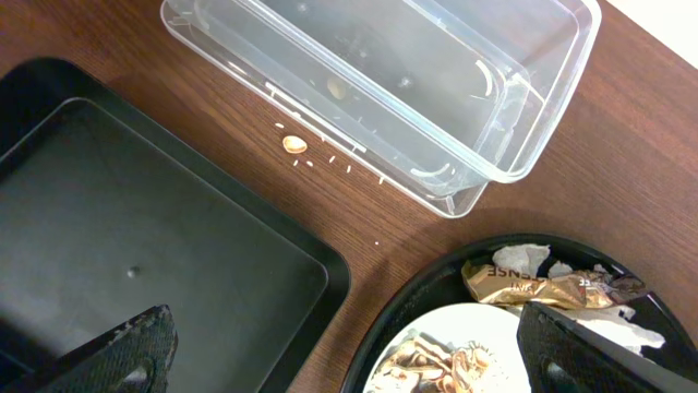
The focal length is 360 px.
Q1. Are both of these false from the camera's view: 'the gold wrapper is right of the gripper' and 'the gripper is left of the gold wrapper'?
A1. no

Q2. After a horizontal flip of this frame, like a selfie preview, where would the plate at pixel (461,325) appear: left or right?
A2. left

